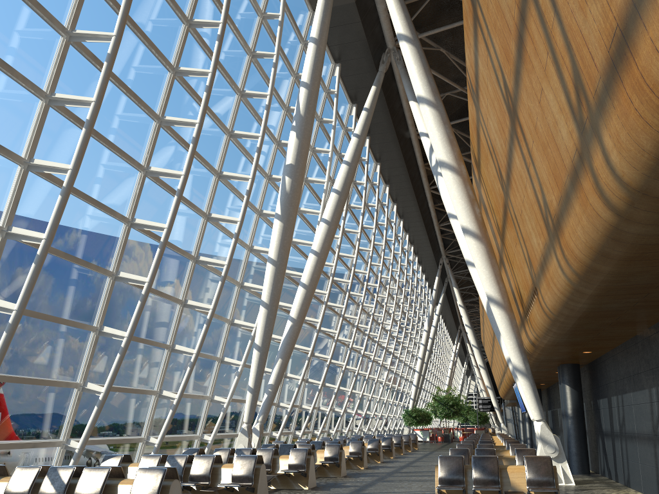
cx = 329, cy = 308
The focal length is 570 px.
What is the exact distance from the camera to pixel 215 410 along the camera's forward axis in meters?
16.6

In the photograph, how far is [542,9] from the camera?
4.93 meters

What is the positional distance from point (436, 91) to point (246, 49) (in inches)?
195

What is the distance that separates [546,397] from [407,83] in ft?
54.8

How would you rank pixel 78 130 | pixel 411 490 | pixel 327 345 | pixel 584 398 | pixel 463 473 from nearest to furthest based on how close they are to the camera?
pixel 463 473 < pixel 78 130 < pixel 411 490 < pixel 584 398 < pixel 327 345

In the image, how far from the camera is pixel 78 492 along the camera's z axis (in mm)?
7221

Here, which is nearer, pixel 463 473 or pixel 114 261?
pixel 463 473

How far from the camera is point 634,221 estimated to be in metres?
4.96

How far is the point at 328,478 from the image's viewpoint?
49.5ft

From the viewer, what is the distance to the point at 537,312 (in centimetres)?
1074

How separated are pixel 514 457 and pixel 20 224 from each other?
405 inches

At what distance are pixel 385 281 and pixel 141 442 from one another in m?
23.6

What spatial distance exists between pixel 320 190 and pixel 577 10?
1754 centimetres

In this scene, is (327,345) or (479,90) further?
(327,345)

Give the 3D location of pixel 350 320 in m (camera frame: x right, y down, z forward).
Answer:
(1.07, 0.62, 29.10)

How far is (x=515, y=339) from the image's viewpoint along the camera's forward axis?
13.2 m

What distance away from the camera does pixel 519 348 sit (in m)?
13.2

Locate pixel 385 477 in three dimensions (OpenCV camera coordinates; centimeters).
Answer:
(149, 451, 1514)

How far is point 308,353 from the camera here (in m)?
23.5

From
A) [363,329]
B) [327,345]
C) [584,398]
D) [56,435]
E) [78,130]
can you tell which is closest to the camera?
[78,130]

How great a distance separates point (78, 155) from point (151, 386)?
6.29 metres

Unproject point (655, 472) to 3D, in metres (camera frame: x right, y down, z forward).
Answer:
(5.90, 2.97, 10.27)

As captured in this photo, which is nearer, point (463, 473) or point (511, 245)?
point (463, 473)
